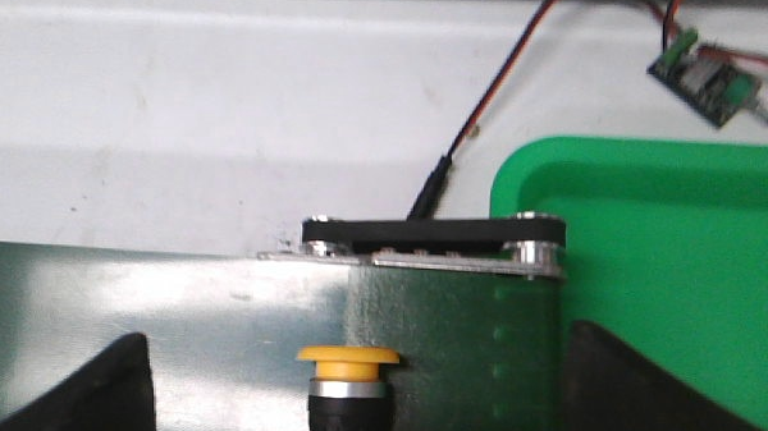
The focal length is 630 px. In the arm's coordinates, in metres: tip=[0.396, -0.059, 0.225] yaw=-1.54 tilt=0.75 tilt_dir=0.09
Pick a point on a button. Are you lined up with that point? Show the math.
Button: pixel (347, 425)
Spot straight below the gripper: (388, 419)
Error right in the picture ~ -0.014 m
Error up in the picture ~ -0.003 m
Picture right, in the arm's axes = (cos(yaw), sin(yaw)) = (cos(-1.54), sin(-1.54)) = (0.031, -1.000)
Picture up, in the arm's axes = (-sin(yaw), cos(yaw)) = (1.000, 0.031)
Move = error right * picture right + error up * picture up = -0.014 * (0.031, -1.000) + (-0.003) * (1.000, 0.031) = (-0.003, 0.014) m
New position = tip + move = (0.396, -0.059) + (-0.003, 0.014) = (0.393, -0.045) m
Length of the move = sqrt((-0.003)**2 + 0.014**2) = 0.014 m
Lined up (within 0.02 m)? 0.014 < 0.02, so yes
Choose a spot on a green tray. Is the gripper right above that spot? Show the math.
Green tray: pixel (640, 244)
Spot straight below the gripper: (388, 419)
Error right in the picture ~ 0.129 m
Error up in the picture ~ 0.086 m
Picture right, in the arm's axes = (cos(yaw), sin(yaw)) = (cos(-1.54), sin(-1.54)) = (0.031, -1.000)
Picture up, in the arm's axes = (-sin(yaw), cos(yaw)) = (1.000, 0.031)
Move = error right * picture right + error up * picture up = 0.129 * (0.031, -1.000) + 0.086 * (1.000, 0.031) = (0.090, -0.126) m
New position = tip + move = (0.396, -0.059) + (0.090, -0.126) = (0.486, -0.185) m
Length of the move = sqrt(0.090**2 + (-0.126)**2) = 0.155 m
Lined up (within 0.02 m)? 0.155 >= 0.02, so no
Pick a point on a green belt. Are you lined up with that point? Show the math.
Green belt: pixel (206, 335)
Spot straight below the gripper: (388, 419)
Error right in the picture ~ -0.074 m
Error up in the picture ~ 0.034 m
Picture right, in the arm's axes = (cos(yaw), sin(yaw)) = (cos(-1.54), sin(-1.54)) = (0.031, -1.000)
Picture up, in the arm's axes = (-sin(yaw), cos(yaw)) = (1.000, 0.031)
Move = error right * picture right + error up * picture up = -0.074 * (0.031, -1.000) + 0.034 * (1.000, 0.031) = (0.032, 0.075) m
New position = tip + move = (0.396, -0.059) + (0.032, 0.075) = (0.428, 0.016) m
Length of the move = sqrt(0.032**2 + 0.075**2) = 0.082 m
Lined up (within 0.02 m)? 0.082 >= 0.02, so no
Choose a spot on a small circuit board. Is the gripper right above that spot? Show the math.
Small circuit board: pixel (707, 85)
Spot straight below the gripper: (388, 419)
Error right in the picture ~ 0.173 m
Error up in the picture ~ 0.170 m
Picture right, in the arm's axes = (cos(yaw), sin(yaw)) = (cos(-1.54), sin(-1.54)) = (0.031, -1.000)
Picture up, in the arm's axes = (-sin(yaw), cos(yaw)) = (1.000, 0.031)
Move = error right * picture right + error up * picture up = 0.173 * (0.031, -1.000) + 0.170 * (1.000, 0.031) = (0.175, -0.168) m
New position = tip + move = (0.396, -0.059) + (0.175, -0.168) = (0.571, -0.227) m
Length of the move = sqrt(0.175**2 + (-0.168)**2) = 0.243 m
Lined up (within 0.02 m)? 0.243 >= 0.02, so no
